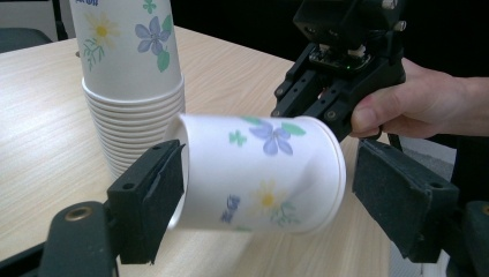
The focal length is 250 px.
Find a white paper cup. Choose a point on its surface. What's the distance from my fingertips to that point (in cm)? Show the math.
Where the fingertips would meet: pixel (265, 155), depth: about 11.4 cm
White paper cup: pixel (265, 176), depth: about 11.9 cm
Ahead = object depth - fingertip depth = 11.9 - 11.4 = 0.5 cm
Right of the fingertips: about 0.0 cm
Down from the fingertips: about 1.0 cm
Distance = sqrt(ahead^2 + right^2 + down^2) = sqrt(0.5^2 + 0.0^2 + 1.0^2) = 1.1 cm
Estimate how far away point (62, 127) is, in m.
0.283
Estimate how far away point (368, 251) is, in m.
0.215
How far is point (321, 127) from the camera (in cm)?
13.9
